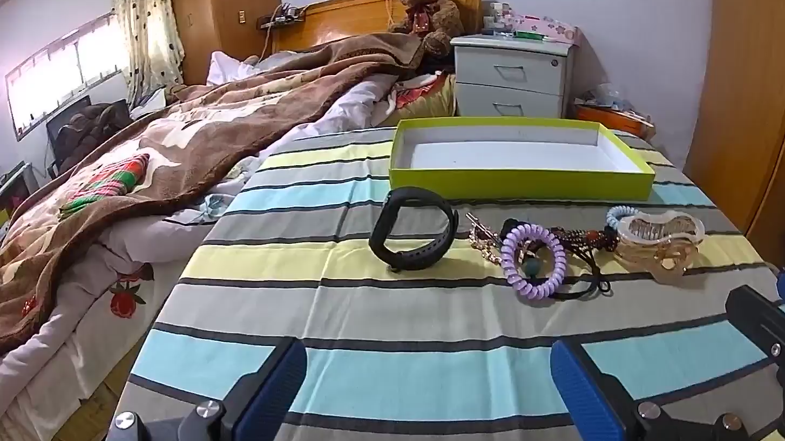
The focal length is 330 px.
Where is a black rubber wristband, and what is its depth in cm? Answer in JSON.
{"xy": [406, 196], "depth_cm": 21.2}
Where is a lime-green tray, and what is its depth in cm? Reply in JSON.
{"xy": [457, 157], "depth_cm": 38.0}
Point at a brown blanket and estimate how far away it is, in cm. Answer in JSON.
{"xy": [193, 140], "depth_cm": 67.3}
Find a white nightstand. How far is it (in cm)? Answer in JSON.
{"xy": [517, 77], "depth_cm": 98.9}
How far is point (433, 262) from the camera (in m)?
0.242
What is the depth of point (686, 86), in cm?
100.8
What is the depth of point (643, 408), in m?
0.066
